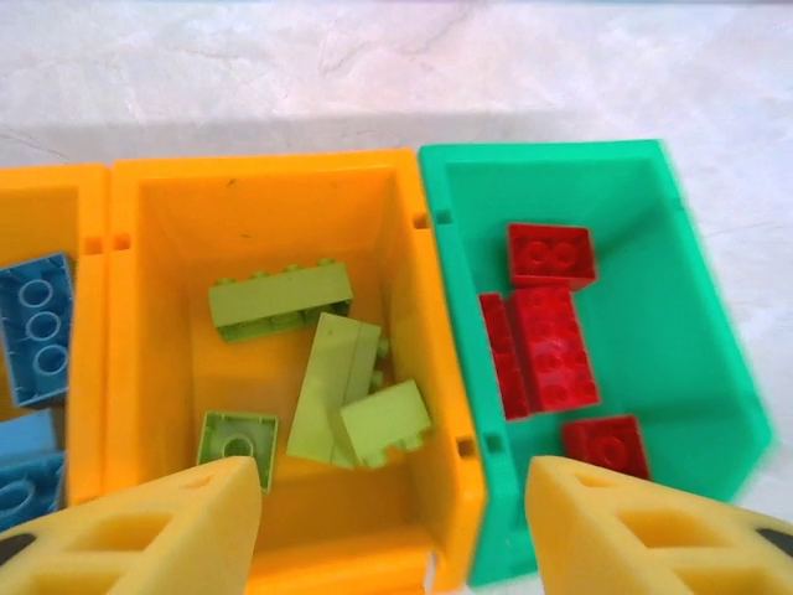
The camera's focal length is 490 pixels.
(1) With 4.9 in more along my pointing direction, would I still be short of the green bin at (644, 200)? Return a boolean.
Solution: True
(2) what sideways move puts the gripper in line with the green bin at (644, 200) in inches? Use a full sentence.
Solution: The horizontal offset in the image from the tool tip to the green bin at (644, 200) is 4.8 in to the right.
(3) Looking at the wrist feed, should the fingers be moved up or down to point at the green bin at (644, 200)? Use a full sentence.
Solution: Judging by the wrist camera, the tool tip reaches alignment with the green bin at (644, 200) by moving up.
